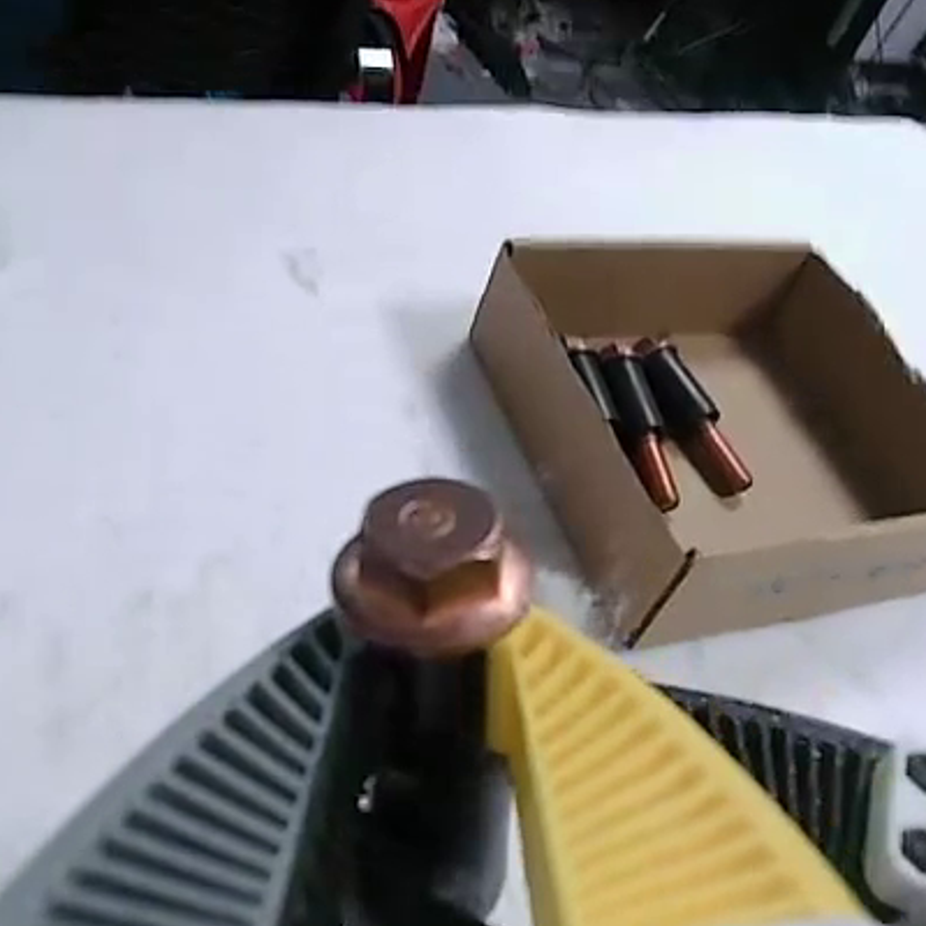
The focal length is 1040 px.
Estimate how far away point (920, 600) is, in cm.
38.8
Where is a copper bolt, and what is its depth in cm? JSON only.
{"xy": [429, 579], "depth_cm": 11.0}
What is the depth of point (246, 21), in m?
0.724
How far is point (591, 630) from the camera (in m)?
0.330
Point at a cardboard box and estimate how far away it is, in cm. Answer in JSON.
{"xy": [876, 501], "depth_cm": 41.8}
